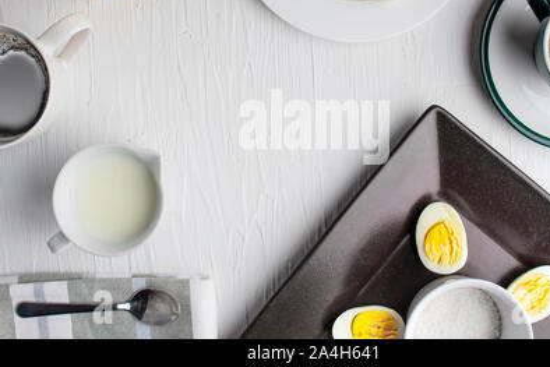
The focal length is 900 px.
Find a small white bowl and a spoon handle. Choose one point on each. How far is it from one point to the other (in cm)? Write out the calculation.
Small white bowl: pixel (497, 293), depth ≈ 65.7 cm
Spoon handle: pixel (53, 309), depth ≈ 70.8 cm
Gap in the image plane ≈ 34.1 cm
Depth gap = 70.8 - 65.7 = 5.1 cm
Total distance = sqrt(gap in the image plane^2 + depth gap^2) = sqrt(34.1^2 + 5.1^2) = 34.5 cm
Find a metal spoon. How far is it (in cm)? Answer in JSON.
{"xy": [136, 306], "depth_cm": 71.0}
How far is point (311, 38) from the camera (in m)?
0.719
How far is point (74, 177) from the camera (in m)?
0.691
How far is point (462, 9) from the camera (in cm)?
72.0
